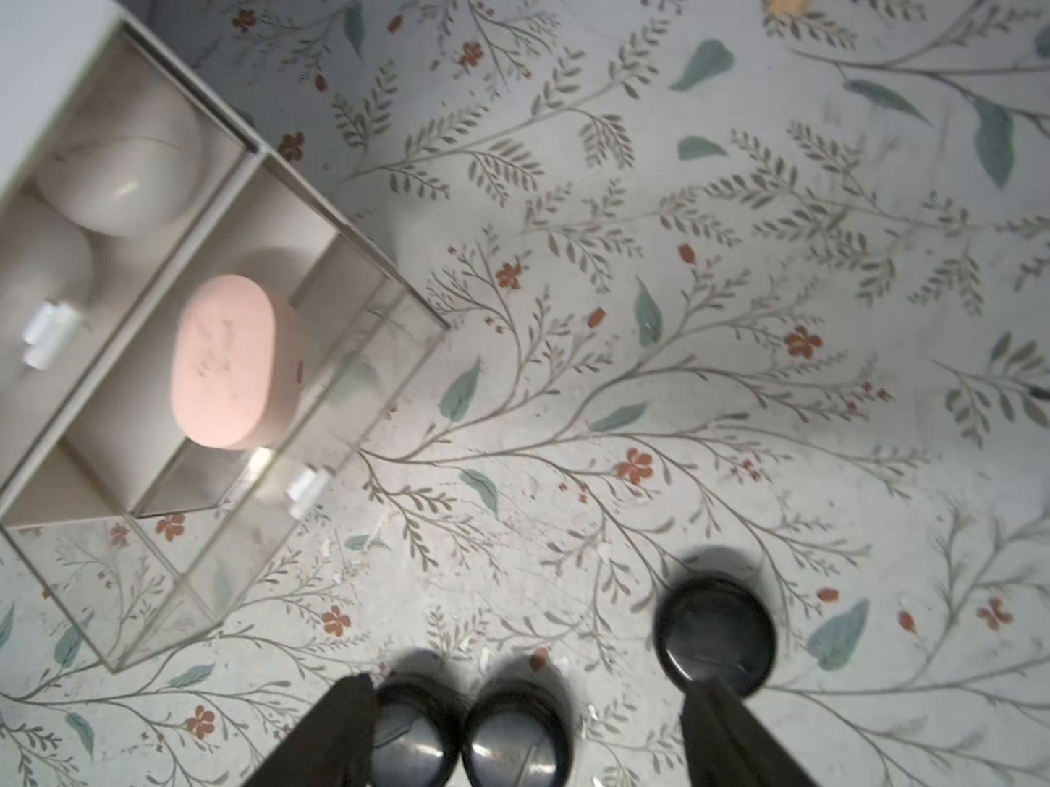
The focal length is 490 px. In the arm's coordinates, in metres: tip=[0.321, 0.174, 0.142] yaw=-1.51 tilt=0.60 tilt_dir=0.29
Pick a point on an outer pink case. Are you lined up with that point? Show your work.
Outer pink case: at (238, 354)
Going straight down, the gripper lands at: (580, 578)
Error right in the picture ≈ -0.114 m
Error up in the picture ≈ 0.082 m
Picture right, in the arm's axes = (cos(yaw), sin(yaw)) = (cos(-1.51), sin(-1.51)) = (0.061, -0.998)
Picture up, in the arm's axes = (-sin(yaw), cos(yaw)) = (0.998, 0.061)
Move = error right × picture right + error up × picture up = -0.114 × (0.061, -0.998) + 0.082 × (0.998, 0.061) = (0.075, 0.119) m
Goal = tip + move = (0.321, 0.174) + (0.075, 0.119) = (0.396, 0.293) m
Distance to move = √(0.075² + 0.119²) = 0.141 m
Lined up (within 0.02 m)? 0.141 ≥ 0.02, so no
